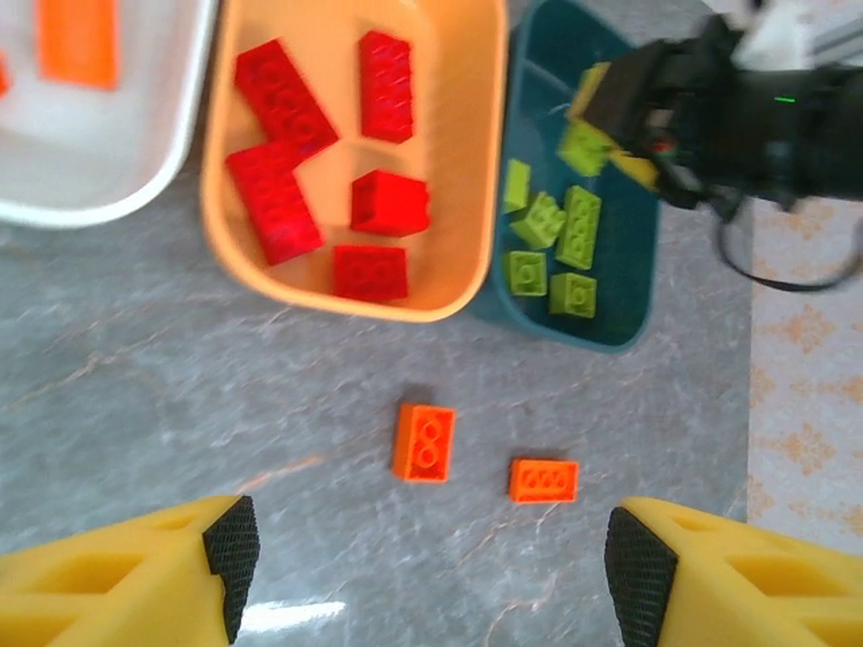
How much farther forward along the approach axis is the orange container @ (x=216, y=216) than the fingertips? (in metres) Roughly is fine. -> ~0.16 m.
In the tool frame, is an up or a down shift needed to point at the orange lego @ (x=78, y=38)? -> Up.
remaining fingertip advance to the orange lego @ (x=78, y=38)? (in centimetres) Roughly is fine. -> ~21 cm.
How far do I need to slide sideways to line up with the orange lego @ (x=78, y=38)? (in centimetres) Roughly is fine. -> 17 cm left.
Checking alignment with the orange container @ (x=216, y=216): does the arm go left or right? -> Left.
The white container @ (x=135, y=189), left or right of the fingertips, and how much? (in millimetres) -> 124 mm left.
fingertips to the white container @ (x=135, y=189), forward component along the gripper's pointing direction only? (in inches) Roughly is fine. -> ~6 in.
